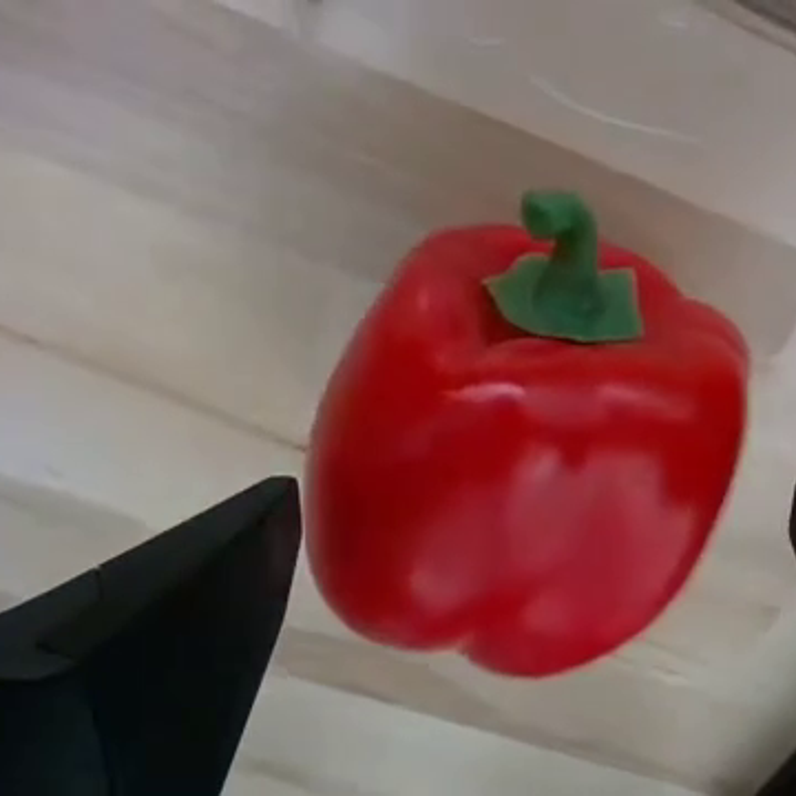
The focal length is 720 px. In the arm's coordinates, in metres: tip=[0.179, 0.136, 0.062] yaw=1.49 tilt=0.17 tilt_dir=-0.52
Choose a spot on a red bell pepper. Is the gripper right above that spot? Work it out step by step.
Red bell pepper: pixel (533, 445)
Going straight down, the gripper lands at: (567, 515)
Offset right in the image ≈ -0.005 m
Offset up in the image ≈ 0.013 m
Image right, in the arm's axes = (cos(yaw), sin(yaw)) = (cos(1.49), sin(1.49)) = (0.081, 0.997)
Image up, in the arm's axes = (-sin(yaw), cos(yaw)) = (-0.997, 0.081)
Move = offset right × image right + offset up × image up = -0.005 × (0.081, 0.997) + 0.013 × (-0.997, 0.081) = (-0.013, -0.004) m
New position = tip + move = (0.179, 0.136) + (-0.013, -0.004) = (0.166, 0.132) m
Length of the move = √((-0.013)² + (-0.004)²) = 0.014 m
Lined up (within 0.02 m)? 0.014 < 0.02, so yes
